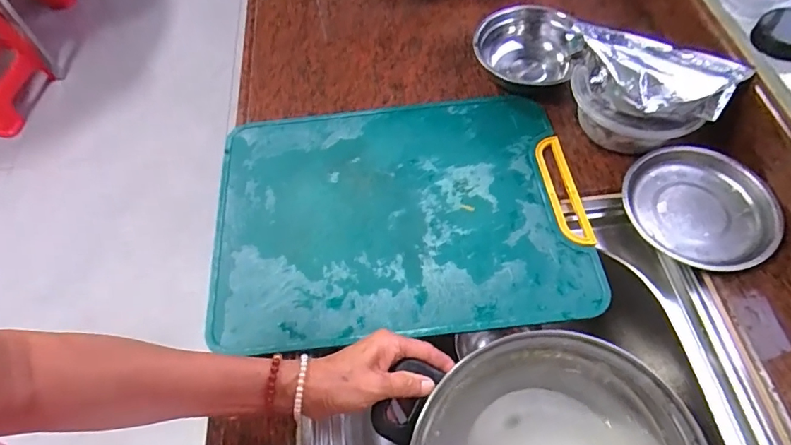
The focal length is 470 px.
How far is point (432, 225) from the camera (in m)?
0.520
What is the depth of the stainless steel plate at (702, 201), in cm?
49.4
